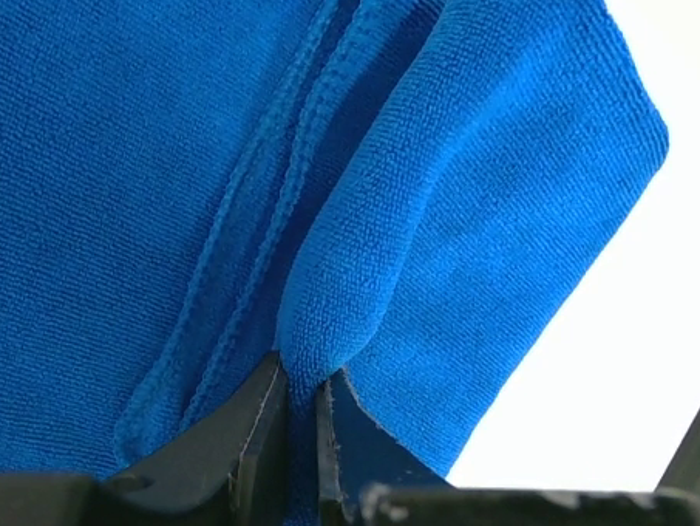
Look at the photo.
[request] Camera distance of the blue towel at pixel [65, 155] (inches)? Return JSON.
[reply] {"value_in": 5.1}
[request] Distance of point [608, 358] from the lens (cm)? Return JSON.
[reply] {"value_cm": 26.1}
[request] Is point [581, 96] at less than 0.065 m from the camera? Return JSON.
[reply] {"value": false}
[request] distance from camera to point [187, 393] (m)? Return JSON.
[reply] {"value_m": 0.148}
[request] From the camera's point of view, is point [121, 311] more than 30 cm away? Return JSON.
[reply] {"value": false}
